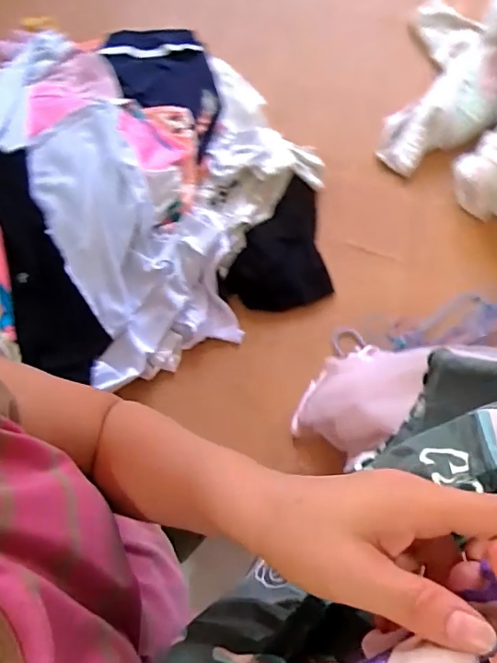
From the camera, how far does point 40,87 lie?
3.654 ft

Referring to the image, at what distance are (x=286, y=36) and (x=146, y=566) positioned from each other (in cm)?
142.6

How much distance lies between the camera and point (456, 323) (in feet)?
3.398

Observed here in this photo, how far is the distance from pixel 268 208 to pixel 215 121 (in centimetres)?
23.4

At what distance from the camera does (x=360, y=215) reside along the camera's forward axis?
109.9cm

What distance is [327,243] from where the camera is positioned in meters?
1.067

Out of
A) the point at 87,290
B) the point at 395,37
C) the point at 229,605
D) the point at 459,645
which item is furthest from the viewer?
the point at 395,37

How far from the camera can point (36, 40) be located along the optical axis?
1.188 metres

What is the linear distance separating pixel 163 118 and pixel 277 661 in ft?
3.412

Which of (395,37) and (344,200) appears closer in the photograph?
(344,200)

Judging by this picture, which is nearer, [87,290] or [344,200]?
[87,290]

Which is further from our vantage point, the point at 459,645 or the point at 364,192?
the point at 364,192

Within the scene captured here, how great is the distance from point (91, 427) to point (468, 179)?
95.7 cm

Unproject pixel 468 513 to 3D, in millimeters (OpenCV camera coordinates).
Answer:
(96, 79, 228)

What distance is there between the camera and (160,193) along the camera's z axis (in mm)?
1027

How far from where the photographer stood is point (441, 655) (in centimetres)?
21.4

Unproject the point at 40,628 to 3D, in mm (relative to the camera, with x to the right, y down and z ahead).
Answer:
(-101, 144, 252)

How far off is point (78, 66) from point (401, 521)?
48.32 inches

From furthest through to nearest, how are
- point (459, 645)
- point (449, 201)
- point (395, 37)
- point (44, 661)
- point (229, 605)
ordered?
point (395, 37) → point (449, 201) → point (229, 605) → point (44, 661) → point (459, 645)

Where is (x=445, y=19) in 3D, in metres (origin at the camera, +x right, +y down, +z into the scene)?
(0.454, -0.717, 1.206)

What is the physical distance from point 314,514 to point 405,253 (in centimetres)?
90.6

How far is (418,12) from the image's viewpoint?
1.226m

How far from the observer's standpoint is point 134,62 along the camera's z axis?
1213 mm
